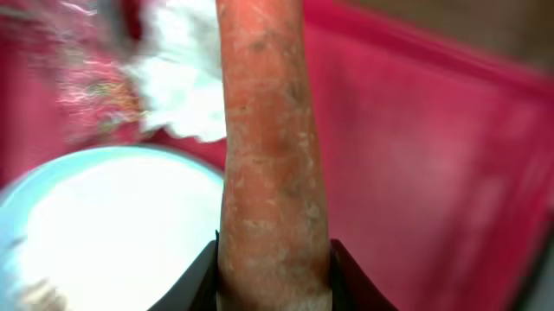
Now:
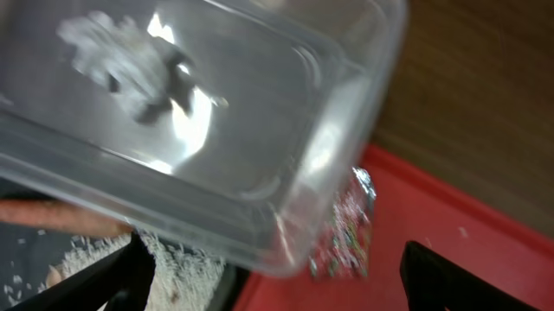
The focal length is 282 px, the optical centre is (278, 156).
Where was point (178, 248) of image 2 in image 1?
out of view
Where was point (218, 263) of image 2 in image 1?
out of view
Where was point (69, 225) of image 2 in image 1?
out of view
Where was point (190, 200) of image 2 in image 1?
out of view
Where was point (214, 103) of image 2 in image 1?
out of view
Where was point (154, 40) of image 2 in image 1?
out of view
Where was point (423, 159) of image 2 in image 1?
out of view
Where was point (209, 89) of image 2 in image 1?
out of view
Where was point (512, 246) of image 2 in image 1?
[364, 62]
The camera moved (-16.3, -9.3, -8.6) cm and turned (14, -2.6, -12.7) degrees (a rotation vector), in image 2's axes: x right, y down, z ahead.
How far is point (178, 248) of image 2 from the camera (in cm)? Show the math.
Match in image 1: out of view, so can't triangulate
Depth ≈ 25.3 cm
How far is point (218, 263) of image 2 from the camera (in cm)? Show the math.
Match in image 1: out of view, so can't triangulate
Depth ≈ 25.6 cm
